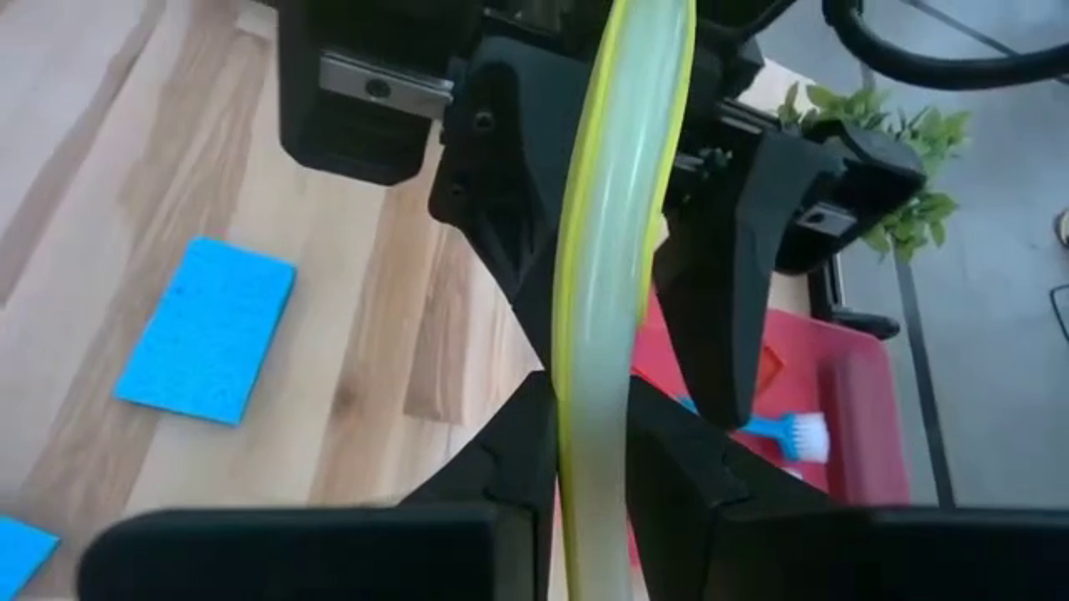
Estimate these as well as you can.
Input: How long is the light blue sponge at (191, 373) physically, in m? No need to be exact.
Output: ~0.10 m
